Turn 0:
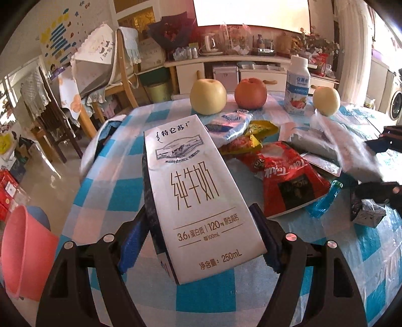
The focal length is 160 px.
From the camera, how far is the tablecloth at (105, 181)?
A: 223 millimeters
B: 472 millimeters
A
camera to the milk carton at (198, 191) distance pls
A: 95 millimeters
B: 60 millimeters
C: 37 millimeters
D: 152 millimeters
A
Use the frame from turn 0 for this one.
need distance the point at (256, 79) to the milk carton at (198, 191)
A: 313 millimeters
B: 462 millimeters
A
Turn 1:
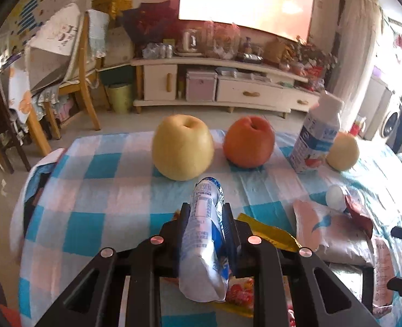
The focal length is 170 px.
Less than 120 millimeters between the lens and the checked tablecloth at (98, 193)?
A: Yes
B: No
B
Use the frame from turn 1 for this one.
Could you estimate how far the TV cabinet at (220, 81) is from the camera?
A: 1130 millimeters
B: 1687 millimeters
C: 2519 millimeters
A
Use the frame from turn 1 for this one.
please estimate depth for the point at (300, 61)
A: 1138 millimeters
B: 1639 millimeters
A
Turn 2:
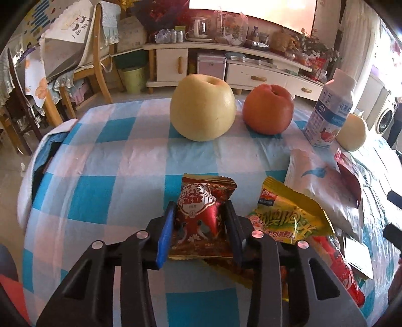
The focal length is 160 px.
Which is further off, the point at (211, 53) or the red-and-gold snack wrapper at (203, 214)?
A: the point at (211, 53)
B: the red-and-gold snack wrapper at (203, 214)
A
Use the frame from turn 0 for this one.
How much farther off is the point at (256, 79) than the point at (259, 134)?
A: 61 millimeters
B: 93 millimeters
B
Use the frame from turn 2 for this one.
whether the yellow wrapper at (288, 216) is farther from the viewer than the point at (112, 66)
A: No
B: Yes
A
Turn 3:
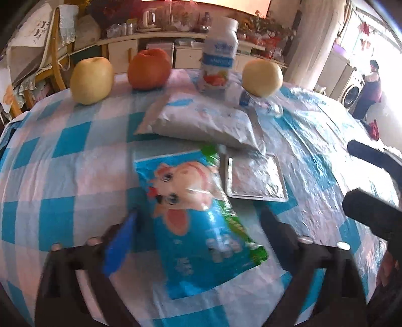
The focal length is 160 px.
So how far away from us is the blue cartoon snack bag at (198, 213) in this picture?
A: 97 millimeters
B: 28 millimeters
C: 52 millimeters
A
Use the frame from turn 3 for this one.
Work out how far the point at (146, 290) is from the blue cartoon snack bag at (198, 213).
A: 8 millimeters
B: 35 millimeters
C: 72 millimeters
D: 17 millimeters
C
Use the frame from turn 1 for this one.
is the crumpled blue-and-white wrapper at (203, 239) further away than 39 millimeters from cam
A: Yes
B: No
A
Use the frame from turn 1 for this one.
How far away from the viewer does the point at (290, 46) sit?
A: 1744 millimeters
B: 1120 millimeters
B
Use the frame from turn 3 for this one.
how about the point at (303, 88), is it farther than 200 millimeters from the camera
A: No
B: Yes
B
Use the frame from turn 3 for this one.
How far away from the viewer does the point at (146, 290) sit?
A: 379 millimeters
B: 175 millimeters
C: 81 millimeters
C
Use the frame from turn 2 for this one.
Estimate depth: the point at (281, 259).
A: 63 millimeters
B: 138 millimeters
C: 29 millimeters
A
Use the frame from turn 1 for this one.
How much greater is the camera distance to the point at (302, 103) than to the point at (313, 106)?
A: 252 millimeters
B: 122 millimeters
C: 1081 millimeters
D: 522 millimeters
C
